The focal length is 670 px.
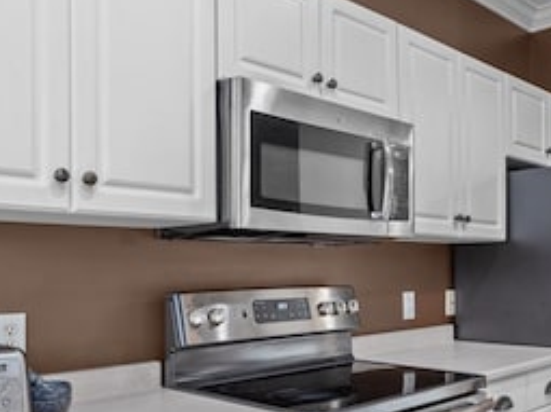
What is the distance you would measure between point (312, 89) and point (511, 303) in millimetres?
1387

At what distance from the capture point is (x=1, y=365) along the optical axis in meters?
1.42

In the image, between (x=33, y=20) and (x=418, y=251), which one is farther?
(x=418, y=251)

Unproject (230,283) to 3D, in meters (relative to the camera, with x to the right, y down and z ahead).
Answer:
(-0.14, 0.26, 2.23)

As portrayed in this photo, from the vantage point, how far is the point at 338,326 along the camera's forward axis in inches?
93.9

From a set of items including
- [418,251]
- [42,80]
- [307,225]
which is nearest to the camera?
[42,80]

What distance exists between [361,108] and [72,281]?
106 cm

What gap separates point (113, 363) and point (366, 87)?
1.21 m

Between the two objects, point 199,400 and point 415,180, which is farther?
point 415,180

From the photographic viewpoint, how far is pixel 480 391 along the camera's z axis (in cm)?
198

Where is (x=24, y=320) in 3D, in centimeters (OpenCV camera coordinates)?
(-63, 30, 179)

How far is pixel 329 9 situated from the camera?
7.27 ft

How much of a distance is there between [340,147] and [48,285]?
919 mm

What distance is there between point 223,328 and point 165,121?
668mm

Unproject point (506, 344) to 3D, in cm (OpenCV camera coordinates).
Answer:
(103, 61, 280)

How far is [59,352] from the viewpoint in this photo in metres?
1.84

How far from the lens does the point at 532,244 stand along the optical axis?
2729mm

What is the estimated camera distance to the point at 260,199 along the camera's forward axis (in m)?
1.85

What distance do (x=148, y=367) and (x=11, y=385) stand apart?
58cm

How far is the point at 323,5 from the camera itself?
2.20 m

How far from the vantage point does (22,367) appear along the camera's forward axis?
4.75ft

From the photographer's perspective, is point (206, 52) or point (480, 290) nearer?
point (206, 52)

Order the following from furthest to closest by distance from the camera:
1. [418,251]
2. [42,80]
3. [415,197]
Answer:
[418,251], [415,197], [42,80]
